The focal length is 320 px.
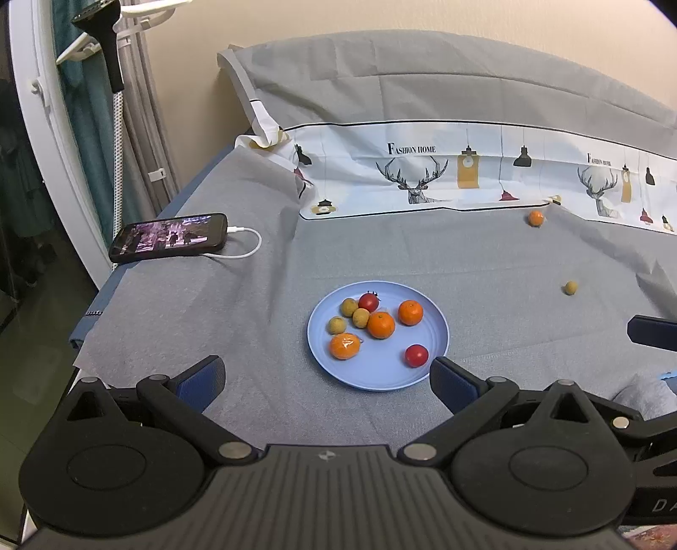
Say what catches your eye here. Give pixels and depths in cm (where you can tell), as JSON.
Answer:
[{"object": "white cable", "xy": [260, 241]}, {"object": "grey cover", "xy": [423, 76], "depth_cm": 63.3}, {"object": "tan fruit", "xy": [570, 288], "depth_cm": 47.3}, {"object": "grey cloth", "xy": [423, 262], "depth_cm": 57.7}, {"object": "small orange", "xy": [535, 218], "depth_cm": 62.9}, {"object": "phone", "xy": [169, 237], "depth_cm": 36.9}]

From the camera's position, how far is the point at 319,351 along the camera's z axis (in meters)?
0.426

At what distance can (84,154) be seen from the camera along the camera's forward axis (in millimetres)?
672

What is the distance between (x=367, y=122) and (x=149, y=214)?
70.7 cm

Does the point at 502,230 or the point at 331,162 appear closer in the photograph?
the point at 502,230

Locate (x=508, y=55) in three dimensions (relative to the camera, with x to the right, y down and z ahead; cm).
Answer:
(47.1, -60.1, 56.8)

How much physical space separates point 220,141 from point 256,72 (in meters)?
0.359

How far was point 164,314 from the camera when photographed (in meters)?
0.296

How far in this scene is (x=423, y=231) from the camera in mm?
648

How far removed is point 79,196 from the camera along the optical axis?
2.546ft

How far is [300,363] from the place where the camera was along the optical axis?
0.415m

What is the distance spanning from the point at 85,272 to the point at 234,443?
49.13 inches

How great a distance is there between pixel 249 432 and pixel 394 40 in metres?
0.851

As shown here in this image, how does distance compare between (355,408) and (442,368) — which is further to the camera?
(355,408)

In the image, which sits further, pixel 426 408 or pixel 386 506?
pixel 426 408

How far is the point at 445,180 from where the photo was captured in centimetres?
77.0

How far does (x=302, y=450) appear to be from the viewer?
61 millimetres

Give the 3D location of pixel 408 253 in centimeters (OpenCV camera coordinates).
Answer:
(15.4, -5.7, 60.0)
